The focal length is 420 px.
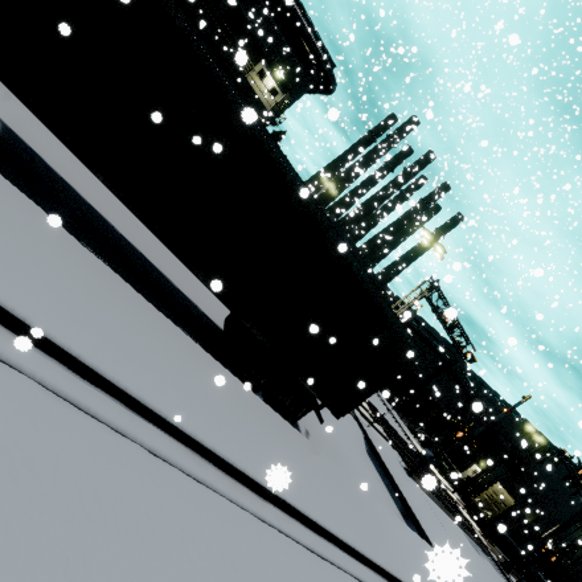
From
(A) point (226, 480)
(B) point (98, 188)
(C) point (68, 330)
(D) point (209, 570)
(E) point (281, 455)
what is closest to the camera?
(D) point (209, 570)

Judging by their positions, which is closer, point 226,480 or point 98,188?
point 226,480

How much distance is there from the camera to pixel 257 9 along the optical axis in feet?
116

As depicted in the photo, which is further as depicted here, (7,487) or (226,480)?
(226,480)

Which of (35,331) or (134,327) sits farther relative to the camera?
(134,327)

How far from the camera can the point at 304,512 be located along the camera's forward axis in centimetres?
663

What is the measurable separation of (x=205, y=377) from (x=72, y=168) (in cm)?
716

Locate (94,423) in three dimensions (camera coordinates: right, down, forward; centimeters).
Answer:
(-210, 145, 448)

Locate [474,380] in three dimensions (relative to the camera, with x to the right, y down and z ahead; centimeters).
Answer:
(2373, 1182, 5295)

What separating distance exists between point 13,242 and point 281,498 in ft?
16.7

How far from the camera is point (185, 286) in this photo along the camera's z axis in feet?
40.4

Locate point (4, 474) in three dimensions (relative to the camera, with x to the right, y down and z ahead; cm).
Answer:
(-221, 144, 321)

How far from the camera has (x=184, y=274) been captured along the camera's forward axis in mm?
13007

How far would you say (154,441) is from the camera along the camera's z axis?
4.98 meters

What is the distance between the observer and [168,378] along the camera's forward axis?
606 centimetres

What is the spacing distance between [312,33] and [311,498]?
120 feet

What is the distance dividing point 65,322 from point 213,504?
9.41 ft

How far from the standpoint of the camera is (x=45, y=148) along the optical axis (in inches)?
415

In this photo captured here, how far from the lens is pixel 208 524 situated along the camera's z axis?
480 cm

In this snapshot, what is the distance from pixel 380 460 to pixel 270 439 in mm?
11403

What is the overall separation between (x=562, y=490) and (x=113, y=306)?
74.3 metres

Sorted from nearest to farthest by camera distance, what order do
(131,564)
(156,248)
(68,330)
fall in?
1. (131,564)
2. (68,330)
3. (156,248)

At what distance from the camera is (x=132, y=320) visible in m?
6.48
